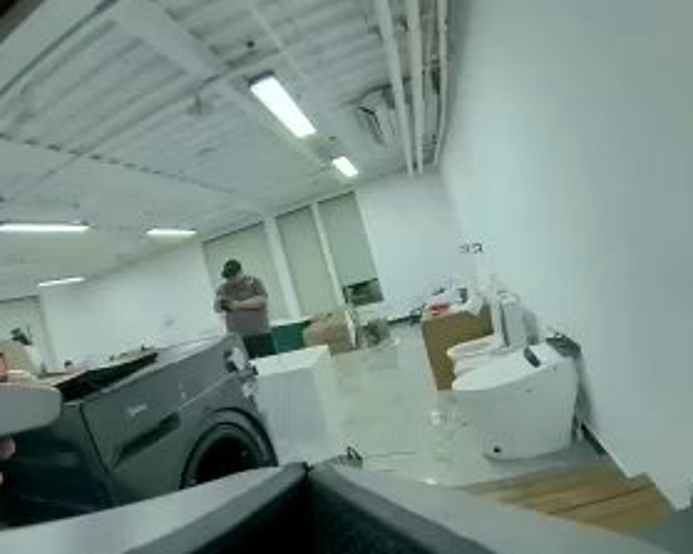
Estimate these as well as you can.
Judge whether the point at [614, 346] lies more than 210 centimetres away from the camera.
no
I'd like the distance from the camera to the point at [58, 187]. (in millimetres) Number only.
3608
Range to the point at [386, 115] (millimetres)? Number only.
4421
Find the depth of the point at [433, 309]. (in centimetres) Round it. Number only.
389
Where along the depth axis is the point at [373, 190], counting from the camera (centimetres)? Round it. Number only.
539
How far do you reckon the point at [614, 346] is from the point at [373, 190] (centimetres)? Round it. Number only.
425
